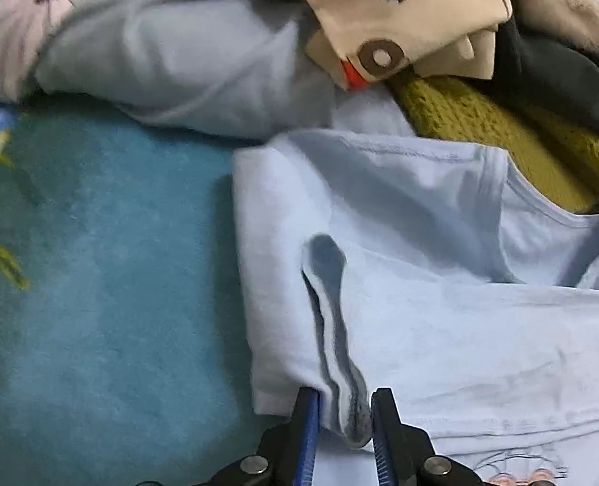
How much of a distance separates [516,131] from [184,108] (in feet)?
0.733

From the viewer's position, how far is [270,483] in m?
0.068

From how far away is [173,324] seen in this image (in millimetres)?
171

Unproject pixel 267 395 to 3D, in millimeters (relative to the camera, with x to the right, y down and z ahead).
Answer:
(-14, 63, 138)

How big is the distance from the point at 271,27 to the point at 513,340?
25.6cm

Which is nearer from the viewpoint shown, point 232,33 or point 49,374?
point 49,374

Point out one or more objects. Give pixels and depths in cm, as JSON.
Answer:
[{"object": "light blue T-shirt", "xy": [450, 302], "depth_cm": 19.9}, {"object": "olive knit", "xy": [535, 146], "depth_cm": 21.7}, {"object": "pale floral pillow", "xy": [133, 32], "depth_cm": 17.9}]

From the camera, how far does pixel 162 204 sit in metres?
0.200

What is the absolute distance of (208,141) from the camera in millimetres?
225

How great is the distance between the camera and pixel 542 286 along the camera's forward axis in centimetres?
21.6

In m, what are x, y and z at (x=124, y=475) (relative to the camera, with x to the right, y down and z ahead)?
(-0.089, 0.106, 0.128)

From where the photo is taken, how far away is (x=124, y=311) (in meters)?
0.167

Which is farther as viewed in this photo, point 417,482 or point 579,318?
point 579,318

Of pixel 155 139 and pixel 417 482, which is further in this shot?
pixel 155 139

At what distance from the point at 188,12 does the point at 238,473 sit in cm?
25.0

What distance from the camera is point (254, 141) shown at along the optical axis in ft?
0.744

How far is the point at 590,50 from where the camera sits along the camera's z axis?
17.8cm

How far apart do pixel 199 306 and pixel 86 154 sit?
0.431ft
